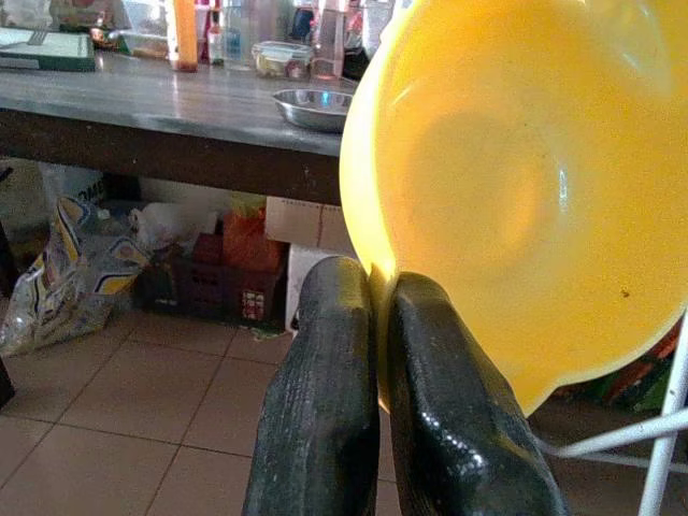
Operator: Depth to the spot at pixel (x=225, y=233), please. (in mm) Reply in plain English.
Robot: The depth is 1150 mm.
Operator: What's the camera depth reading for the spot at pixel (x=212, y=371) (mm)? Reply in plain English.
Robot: Somewhere near 1092 mm.
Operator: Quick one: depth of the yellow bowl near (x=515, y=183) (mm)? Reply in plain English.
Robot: Roughly 158 mm.
